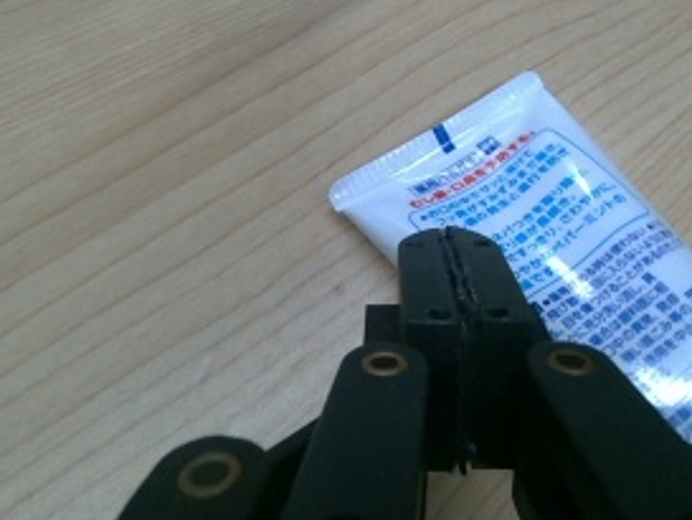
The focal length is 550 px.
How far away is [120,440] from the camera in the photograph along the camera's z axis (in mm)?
117

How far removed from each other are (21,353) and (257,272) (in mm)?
53

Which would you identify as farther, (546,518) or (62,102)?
(62,102)

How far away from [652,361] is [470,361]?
0.04m

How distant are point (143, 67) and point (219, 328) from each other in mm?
77

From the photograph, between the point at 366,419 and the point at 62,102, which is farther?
the point at 62,102

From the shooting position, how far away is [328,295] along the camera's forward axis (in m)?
0.13

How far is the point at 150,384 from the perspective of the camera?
121mm

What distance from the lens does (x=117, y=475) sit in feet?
0.38

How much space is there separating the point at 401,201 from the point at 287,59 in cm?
5.4

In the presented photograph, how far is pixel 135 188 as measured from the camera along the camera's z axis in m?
0.14

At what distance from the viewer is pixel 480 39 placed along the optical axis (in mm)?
150

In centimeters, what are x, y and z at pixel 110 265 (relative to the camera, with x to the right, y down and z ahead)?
(-5.4, 0.1, 13.1)

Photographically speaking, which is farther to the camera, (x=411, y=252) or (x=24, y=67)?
(x=24, y=67)

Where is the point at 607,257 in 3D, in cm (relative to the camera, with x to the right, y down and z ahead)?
(5.4, -0.1, 11.0)

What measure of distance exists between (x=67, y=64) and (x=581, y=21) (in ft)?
0.47

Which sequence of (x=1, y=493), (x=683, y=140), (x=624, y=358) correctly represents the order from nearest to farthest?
(x=624, y=358) → (x=1, y=493) → (x=683, y=140)

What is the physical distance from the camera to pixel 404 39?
15.1cm

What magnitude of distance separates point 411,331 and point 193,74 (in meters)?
0.11

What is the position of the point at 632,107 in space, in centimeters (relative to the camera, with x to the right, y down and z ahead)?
(7.6, -4.1, 14.0)

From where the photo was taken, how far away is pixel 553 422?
0.06m

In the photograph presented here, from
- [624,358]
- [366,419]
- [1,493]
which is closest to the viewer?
[366,419]

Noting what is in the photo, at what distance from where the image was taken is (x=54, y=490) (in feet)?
0.38
